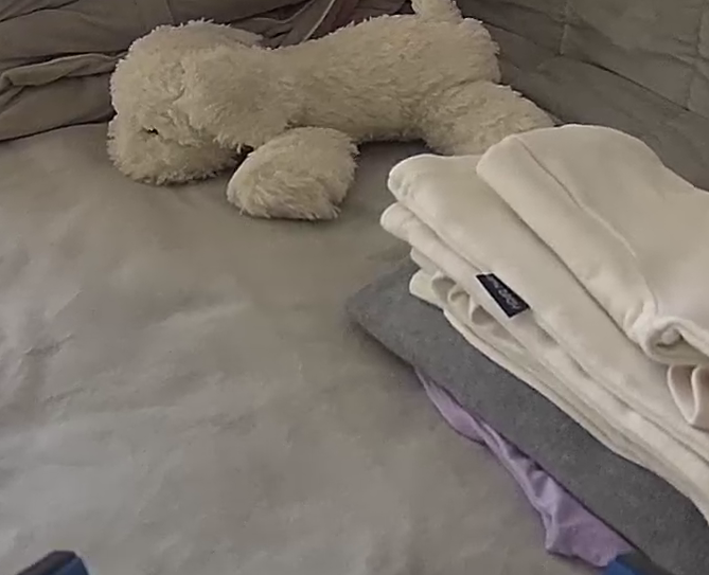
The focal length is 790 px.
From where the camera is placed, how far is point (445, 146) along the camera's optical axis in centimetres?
55.9

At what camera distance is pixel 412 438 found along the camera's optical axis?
351mm

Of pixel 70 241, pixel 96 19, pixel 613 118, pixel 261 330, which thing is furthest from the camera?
pixel 96 19

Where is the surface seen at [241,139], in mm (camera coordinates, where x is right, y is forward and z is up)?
(-77, 531, 102)

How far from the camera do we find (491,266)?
331 mm

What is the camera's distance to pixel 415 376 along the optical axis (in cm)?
38.7

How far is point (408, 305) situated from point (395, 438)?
0.073m

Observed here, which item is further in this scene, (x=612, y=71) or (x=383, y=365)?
(x=612, y=71)

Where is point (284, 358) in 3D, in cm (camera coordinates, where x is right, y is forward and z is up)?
(-3.5, 39.6, -3.5)

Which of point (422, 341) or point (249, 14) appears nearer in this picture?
point (422, 341)

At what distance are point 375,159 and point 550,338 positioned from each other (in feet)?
0.938

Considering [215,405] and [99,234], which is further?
[99,234]

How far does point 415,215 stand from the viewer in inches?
14.52

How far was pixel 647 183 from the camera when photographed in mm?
402

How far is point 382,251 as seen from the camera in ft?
1.581

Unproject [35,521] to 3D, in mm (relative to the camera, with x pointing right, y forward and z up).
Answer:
(-132, 298, -94)

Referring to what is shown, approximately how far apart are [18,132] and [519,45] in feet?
1.446

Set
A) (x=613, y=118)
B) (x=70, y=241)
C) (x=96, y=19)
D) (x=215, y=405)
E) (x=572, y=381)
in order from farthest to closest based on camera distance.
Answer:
(x=96, y=19) → (x=613, y=118) → (x=70, y=241) → (x=215, y=405) → (x=572, y=381)

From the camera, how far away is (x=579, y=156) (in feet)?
1.294

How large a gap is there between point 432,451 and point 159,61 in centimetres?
33.7

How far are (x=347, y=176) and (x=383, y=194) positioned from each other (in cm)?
2.9

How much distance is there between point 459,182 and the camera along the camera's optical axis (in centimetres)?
36.5

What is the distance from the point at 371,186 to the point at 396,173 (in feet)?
0.568
